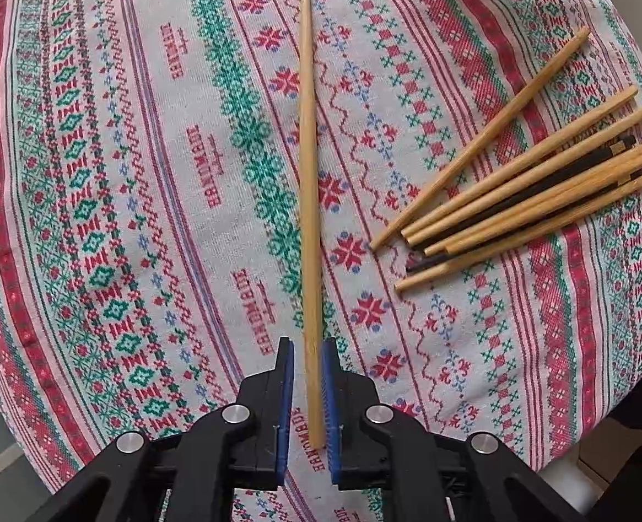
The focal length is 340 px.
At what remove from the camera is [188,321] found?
0.509ft

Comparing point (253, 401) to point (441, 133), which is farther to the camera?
point (441, 133)

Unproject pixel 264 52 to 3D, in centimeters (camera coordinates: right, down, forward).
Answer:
(-2.8, -10.8, 15.1)

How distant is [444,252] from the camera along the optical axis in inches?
6.30

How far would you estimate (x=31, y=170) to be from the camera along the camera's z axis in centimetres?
14.4

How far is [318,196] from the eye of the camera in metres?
0.16

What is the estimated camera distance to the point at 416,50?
15.5 centimetres

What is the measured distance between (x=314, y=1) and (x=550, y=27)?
171 mm

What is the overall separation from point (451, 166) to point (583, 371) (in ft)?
0.55

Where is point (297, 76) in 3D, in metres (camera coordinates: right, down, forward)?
(-0.011, -0.093, 0.153)

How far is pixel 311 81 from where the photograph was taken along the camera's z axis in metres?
0.15

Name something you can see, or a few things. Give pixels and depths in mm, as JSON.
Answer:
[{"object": "bench", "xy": [88, 181], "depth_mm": 148}]

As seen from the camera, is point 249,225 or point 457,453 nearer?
point 457,453

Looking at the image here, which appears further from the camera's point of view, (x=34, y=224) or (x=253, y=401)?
(x=34, y=224)

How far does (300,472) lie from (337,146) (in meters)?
0.17

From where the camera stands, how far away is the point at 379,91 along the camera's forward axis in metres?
0.16

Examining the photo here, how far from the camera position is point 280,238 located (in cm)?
15.6

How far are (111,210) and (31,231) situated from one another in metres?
0.06
